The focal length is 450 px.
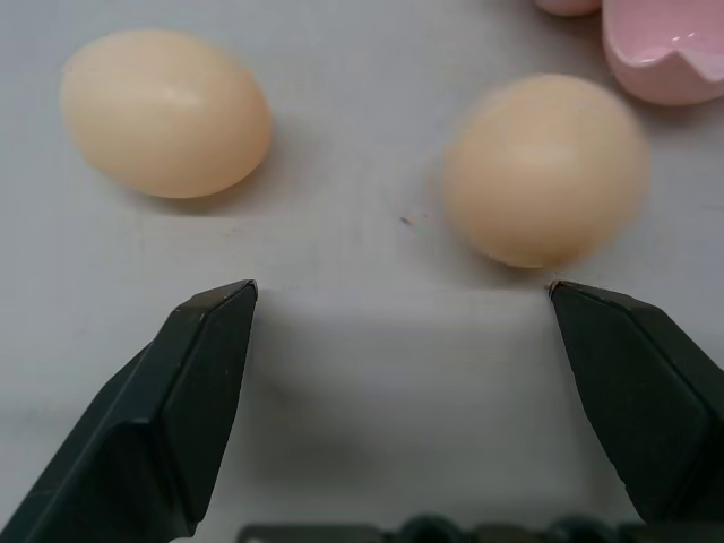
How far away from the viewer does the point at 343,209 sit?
0.365 ft

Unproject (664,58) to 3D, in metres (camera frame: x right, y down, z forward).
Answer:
(0.068, -0.049, 0.099)

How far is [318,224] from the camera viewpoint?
110mm

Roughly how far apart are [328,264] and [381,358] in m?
0.025

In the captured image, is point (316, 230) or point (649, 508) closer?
point (649, 508)

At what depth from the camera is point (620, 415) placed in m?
0.076

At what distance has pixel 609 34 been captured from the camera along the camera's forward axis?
0.110 m

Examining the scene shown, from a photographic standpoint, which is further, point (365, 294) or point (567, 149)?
point (365, 294)

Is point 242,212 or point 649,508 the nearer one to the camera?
point 649,508

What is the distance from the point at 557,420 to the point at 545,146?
0.054 meters

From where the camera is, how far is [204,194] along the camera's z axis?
10.5cm

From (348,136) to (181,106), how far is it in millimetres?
46

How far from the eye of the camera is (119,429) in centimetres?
5.8

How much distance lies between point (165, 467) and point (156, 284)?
0.052m

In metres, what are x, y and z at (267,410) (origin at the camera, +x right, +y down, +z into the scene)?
(-0.019, 0.028, 0.092)

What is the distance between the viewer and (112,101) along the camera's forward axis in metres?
0.088

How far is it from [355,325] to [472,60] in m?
0.091

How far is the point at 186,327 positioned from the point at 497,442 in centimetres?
6.3

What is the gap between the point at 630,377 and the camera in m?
0.073

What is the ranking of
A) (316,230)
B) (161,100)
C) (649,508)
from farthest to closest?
(316,230) > (161,100) > (649,508)

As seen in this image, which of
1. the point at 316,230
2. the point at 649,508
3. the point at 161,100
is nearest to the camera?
the point at 649,508

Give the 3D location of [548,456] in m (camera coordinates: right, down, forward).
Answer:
(0.037, 0.036, 0.087)

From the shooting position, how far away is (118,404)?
6.0 cm
